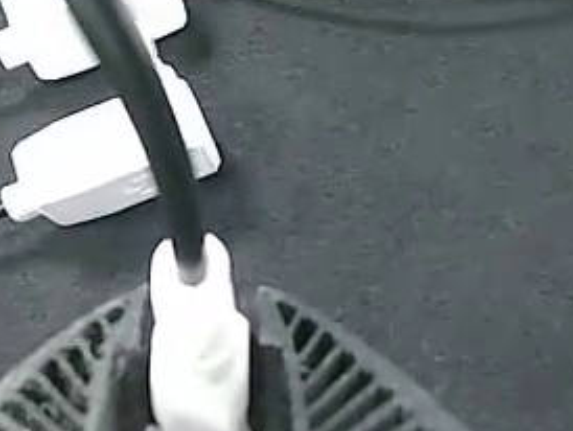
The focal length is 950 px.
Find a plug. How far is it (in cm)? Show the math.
Location: (195, 425)
Edges: (149, 377), (249, 377)
Size in pixels = 249 - 149 = 100 px
True size ≈ 1.3 cm
Depth = focal length * true size / size in pixels = 950 * 1.3 / 100 = 12.3 cm
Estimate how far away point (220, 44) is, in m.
0.289
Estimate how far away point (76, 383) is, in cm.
10.8
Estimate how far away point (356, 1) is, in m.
0.289
